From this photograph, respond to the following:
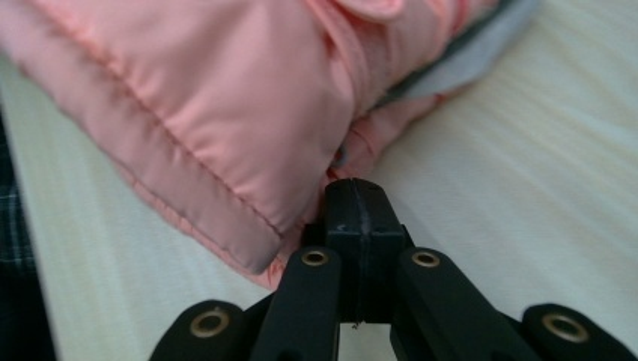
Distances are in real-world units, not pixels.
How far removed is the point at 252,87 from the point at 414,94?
0.273 ft

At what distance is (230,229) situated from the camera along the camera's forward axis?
0.07 meters

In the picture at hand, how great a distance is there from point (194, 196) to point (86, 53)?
36mm

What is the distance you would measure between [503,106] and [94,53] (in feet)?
0.49

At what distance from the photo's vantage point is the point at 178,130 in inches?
2.77

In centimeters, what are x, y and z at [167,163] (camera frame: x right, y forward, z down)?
(-3.2, 7.0, -0.4)

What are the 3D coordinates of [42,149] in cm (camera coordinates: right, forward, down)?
(-14.7, 17.3, -1.6)

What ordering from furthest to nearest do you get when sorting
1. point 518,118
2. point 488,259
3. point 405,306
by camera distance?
point 518,118, point 488,259, point 405,306

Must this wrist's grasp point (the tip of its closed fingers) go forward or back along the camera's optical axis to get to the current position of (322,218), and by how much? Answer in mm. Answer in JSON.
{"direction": "back", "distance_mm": 19}

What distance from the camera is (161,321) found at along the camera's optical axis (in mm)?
125

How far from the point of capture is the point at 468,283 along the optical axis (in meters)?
0.06

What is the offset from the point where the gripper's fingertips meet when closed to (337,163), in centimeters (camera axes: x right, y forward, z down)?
(-0.2, 0.1, -1.2)

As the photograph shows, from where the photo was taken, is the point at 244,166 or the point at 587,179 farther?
the point at 587,179

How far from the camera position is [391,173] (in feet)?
0.45

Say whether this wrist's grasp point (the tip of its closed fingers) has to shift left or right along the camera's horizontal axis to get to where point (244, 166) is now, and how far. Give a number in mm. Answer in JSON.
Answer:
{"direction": "left", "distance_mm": 25}

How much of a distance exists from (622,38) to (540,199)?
0.09m

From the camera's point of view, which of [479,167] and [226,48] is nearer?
[226,48]

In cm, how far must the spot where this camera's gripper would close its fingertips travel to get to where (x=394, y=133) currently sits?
4.0

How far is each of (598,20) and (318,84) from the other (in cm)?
16.5

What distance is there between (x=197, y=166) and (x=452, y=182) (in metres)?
0.10

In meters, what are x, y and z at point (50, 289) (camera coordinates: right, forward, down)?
(-0.114, 0.138, 0.047)

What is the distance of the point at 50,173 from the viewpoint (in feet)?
0.54

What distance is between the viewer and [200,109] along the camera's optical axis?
70 millimetres

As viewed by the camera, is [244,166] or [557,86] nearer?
[244,166]

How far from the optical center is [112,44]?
0.214 feet

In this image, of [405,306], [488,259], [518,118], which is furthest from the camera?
[518,118]

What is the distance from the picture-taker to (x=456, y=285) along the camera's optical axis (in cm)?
6.1
